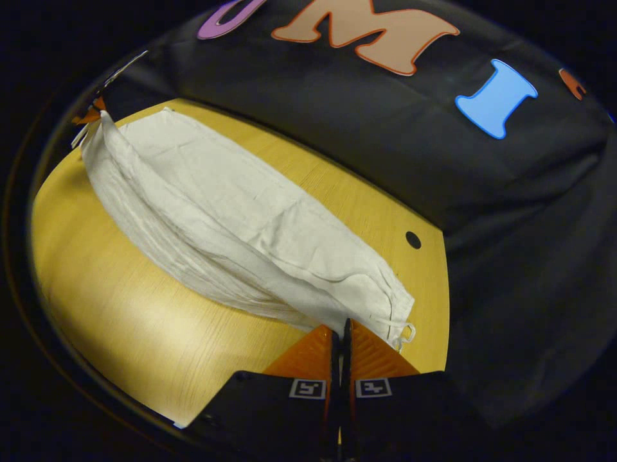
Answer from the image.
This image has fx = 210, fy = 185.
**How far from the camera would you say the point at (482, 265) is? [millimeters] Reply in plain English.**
The picture puts the point at (482, 265) at a depth of 485 mm.

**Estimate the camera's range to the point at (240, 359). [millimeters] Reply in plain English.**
The camera is separated from the point at (240, 359) by 181 mm.

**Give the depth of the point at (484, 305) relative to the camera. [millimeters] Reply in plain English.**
The distance from the camera to the point at (484, 305) is 436 mm.

